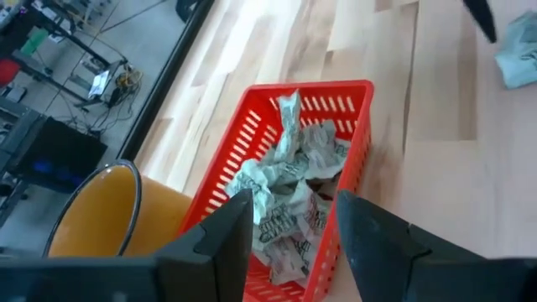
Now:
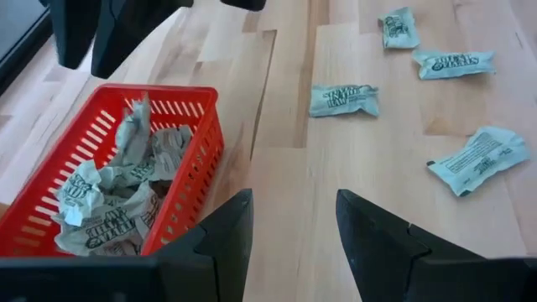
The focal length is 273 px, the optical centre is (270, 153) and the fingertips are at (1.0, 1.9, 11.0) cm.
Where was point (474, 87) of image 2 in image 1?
out of view
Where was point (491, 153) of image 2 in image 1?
out of view
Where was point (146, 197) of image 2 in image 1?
[306, 196]
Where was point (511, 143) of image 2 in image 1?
out of view
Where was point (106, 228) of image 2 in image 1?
[274, 224]
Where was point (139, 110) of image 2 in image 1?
[289, 108]
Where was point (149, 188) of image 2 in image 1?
[307, 187]
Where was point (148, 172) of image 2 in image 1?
[301, 169]
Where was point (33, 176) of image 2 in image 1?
[206, 174]
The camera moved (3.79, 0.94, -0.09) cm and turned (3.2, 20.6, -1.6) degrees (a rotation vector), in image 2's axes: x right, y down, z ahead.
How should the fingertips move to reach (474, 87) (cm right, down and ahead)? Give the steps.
In image 1: out of view, so can't triangulate
Estimated depth ≈ 21.2 cm
Right of the camera ≈ 16.0 cm
Down from the camera ≈ -5.2 cm
From the fingertips = (right, down, depth) - fingertips = (16.0, -5.2, 21.2) - (1.0, 1.9, 11.0) = (15.0, -7.1, 10.2) cm
Is that point where the fingertips would close? no
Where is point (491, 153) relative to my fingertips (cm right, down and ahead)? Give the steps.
In image 1: out of view, so can't triangulate
Estimated depth ≈ 17.7 cm
Right of the camera ≈ 14.5 cm
Down from the camera ≈ 0.0 cm
From the fingertips = (right, down, depth) - fingertips = (14.5, 0.0, 17.7) - (1.0, 1.9, 11.0) = (13.5, -1.9, 6.7) cm
Is that point where the fingertips would close? no
